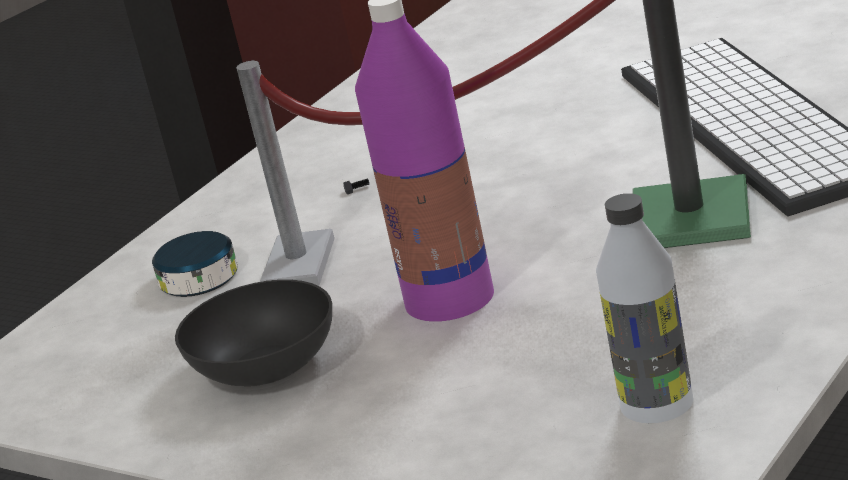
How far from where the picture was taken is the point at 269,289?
1868 millimetres

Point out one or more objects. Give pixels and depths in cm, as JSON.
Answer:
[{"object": "bottle", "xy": [421, 171], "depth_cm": 176.3}, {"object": "keyboard", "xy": [759, 126], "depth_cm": 203.6}]

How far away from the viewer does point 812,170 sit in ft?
6.317

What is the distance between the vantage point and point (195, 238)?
79.60 inches

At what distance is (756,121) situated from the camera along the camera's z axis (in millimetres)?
2048

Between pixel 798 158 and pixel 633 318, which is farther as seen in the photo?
pixel 798 158

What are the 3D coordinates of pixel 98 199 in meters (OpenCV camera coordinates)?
(-0.705, -0.088, 4.188)

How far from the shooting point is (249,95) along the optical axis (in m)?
1.897

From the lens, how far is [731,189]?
75.80 inches

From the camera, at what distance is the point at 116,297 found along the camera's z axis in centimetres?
201.5

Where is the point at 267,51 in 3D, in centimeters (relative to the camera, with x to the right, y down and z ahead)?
(-24.2, -29.2, 299.1)

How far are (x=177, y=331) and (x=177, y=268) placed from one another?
168 mm

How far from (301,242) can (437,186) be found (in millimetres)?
251

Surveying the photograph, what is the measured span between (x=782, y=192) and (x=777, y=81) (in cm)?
26.4

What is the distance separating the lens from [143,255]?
209.3 cm

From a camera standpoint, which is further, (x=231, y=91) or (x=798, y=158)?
(x=231, y=91)

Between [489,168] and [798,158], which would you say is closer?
[798,158]

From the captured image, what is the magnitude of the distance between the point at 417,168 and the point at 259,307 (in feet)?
0.752
